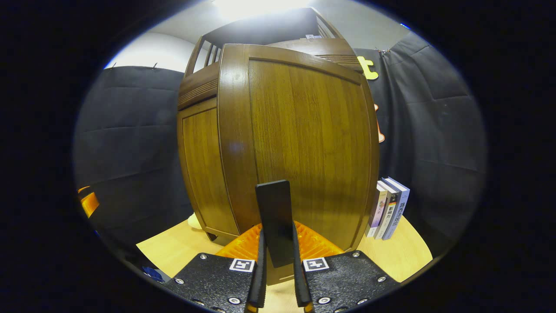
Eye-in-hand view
For the surface at (365, 147) versus the surface at (278, 110), closer to the camera is the surface at (278, 110).
Of the surface at (354, 85) and the surface at (279, 123), the shallower in depth is the surface at (279, 123).
In camera coordinates, the surface at (351, 98) has a depth of 16.8 cm.
In the depth comparison of the surface at (294, 142) and the surface at (357, 211), the closer one is the surface at (294, 142).
The real-world distance between the surface at (279, 123) and the surface at (354, 85) is approximately 15.7 cm.
Between the surface at (365, 147) and the surface at (351, 98), the distance is 8.6 cm.
